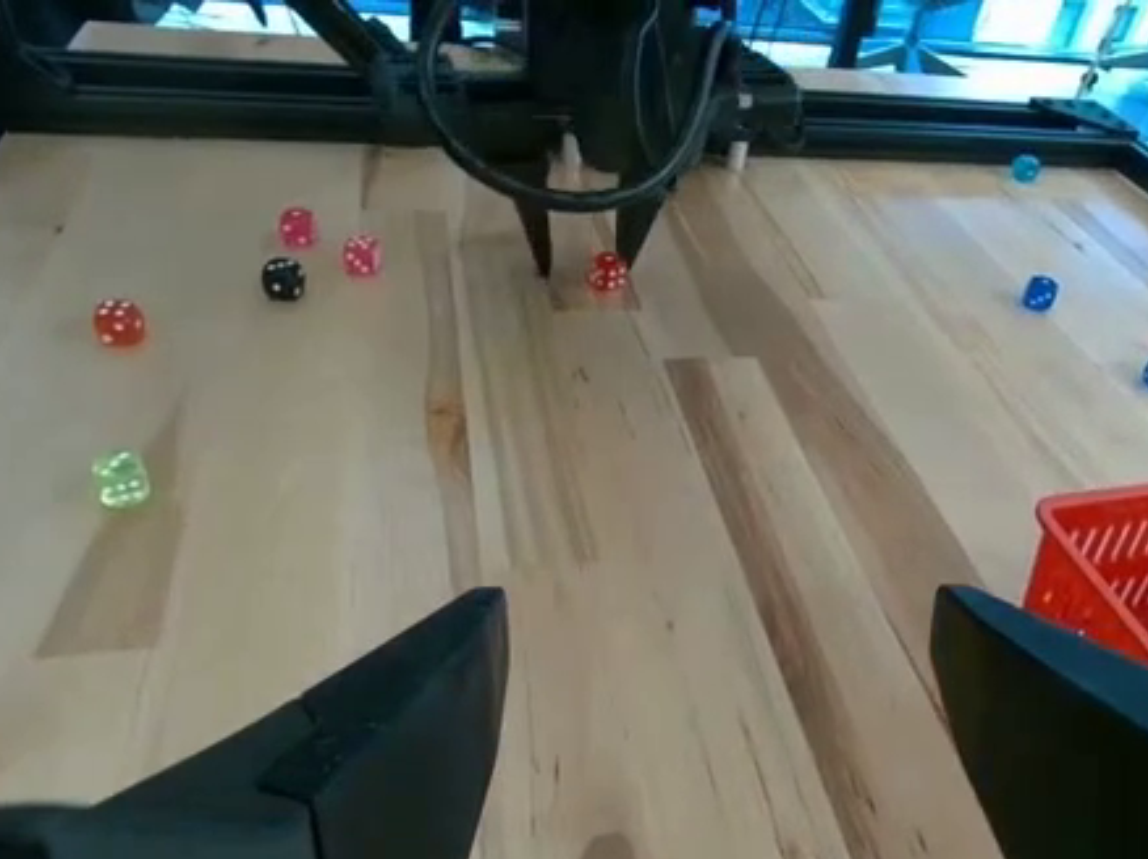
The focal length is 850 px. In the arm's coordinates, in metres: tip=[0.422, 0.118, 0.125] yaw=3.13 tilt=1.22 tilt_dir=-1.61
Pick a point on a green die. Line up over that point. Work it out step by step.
Green die: at (121, 472)
Going straight down, the gripper lands: below the image
Error right in the image ≈ -0.179 m
Error up in the image ≈ 0.137 m
Image right, in the arm's axes = (cos(yaw), sin(yaw)) = (cos(3.13), sin(3.13)) = (-1.000, 0.012)
Image up, in the arm's axes = (-sin(yaw), cos(yaw)) = (-0.012, -1.000)
Move = error right × image right + error up × image up = -0.179 × (-1.000, 0.012) + 0.137 × (-0.012, -1.000) = (0.177, -0.139) m
Goal = tip + move = (0.422, 0.118) + (0.177, -0.139) = (0.599, -0.021) m
Length of the move = √(0.177² + (-0.139)²) = 0.225 m
Lined up before the move (within 0.02 m)? 0.225 ≥ 0.02, so no
